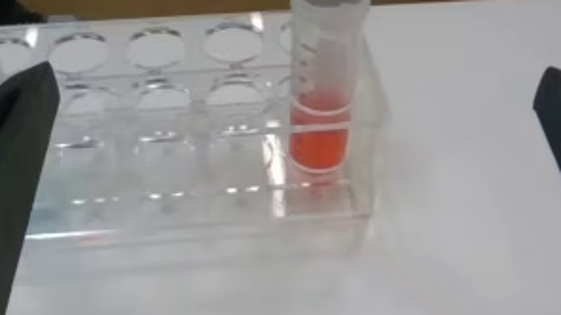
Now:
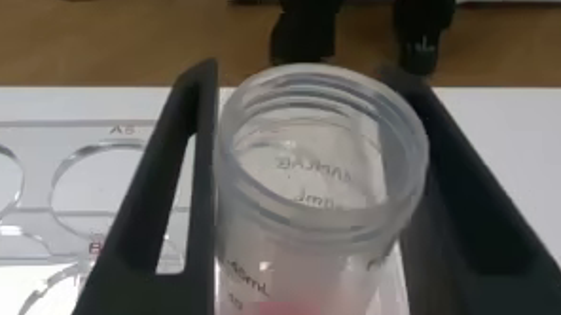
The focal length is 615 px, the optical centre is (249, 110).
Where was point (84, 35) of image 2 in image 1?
[91, 7]
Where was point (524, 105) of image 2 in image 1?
[457, 10]
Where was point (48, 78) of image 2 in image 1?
hidden
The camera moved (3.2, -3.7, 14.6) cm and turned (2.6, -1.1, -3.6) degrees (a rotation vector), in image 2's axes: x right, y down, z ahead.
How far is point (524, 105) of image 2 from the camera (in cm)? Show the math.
Match in image 1: (457, 10)
Lens distortion: small
Corrected for the turn = (457, 10) rotated by (-2.6, 1.1, 3.6) degrees = (474, 51)
Disparity in y = 51 - 105 = -54 px
Pixels from centre = 51 - 110 = -59 px
Depth = (focal length * move down - pixels from centre * move ahead) / disparity = (615 * (-3.7) - (-59) * 14.6) / (-54) = (-2275.5 - (-861.4)) / (-54) = -1414.1 / (-54) = 26.2 cm
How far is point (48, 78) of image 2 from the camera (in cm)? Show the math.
Match in image 1: hidden, so can't triangulate
Estimated depth: about 136.9 cm
